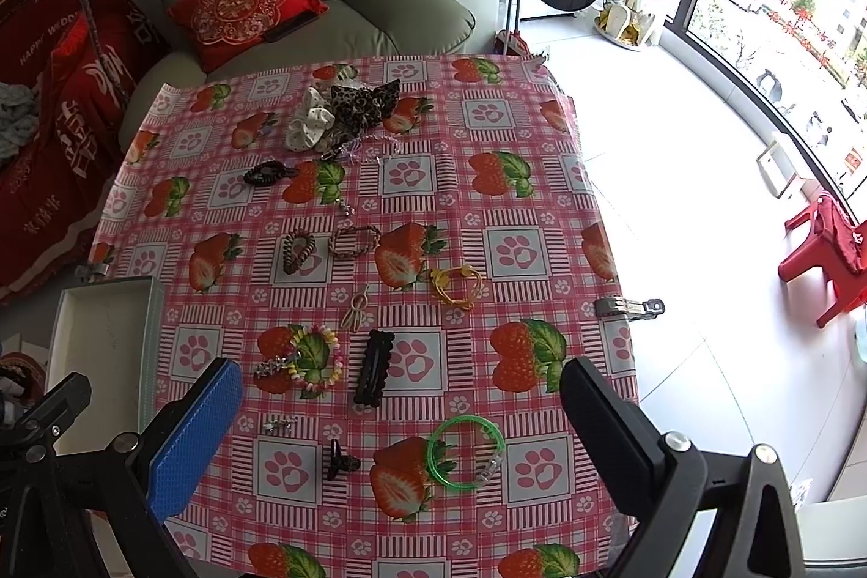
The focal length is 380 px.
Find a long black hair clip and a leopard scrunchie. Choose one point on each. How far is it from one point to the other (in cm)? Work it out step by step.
Long black hair clip: at (375, 367), depth ≈ 36.9 cm
Leopard scrunchie: at (362, 102), depth ≈ 52.2 cm
Gap in the image plane ≈ 34.0 cm
Depth gap = 52.2 − 36.9 = 15.3 cm
Distance = √(gap in the image plane² + depth gap²) = √(34.0² + 15.3²) = 37.3 cm
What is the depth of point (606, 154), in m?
1.250
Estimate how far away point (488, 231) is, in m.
0.442
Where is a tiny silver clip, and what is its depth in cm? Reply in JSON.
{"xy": [280, 425], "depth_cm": 34.9}
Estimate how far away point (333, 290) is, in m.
0.420
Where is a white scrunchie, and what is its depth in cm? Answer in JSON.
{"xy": [309, 126], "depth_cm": 50.8}
